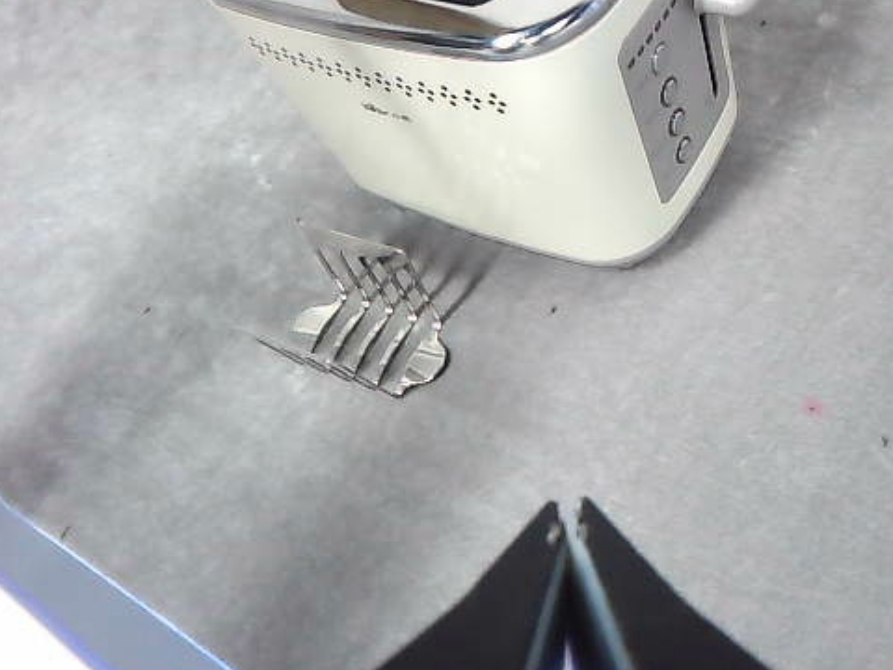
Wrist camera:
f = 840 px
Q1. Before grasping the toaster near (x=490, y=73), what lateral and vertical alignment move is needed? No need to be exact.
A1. 34mm left, then 57mm up.

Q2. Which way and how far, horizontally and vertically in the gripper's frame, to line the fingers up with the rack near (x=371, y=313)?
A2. 124mm left, then 91mm down.

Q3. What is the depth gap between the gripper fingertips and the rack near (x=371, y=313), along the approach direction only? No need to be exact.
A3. 397mm.

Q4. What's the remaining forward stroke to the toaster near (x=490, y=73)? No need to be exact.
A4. 269mm.

